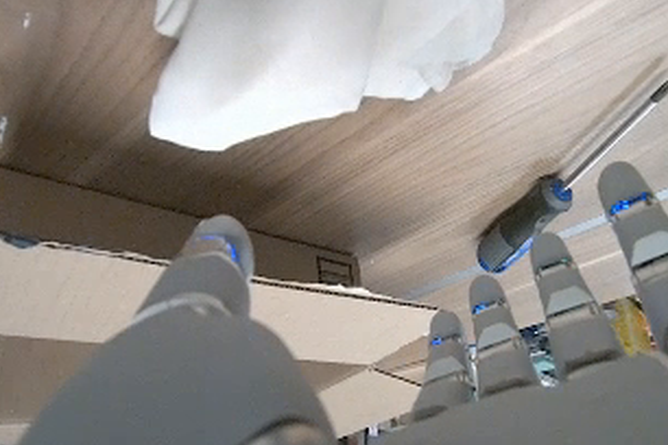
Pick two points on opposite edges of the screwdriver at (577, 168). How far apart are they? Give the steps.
Real span: about 19.4 cm
Opposite edges: (481, 265), (665, 81)
Apparent span = sqrt((665 - 481)^2 + (265 - 81)^2) = 260 px
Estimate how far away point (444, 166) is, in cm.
35.4
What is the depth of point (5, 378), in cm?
42.2
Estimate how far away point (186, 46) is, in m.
0.18
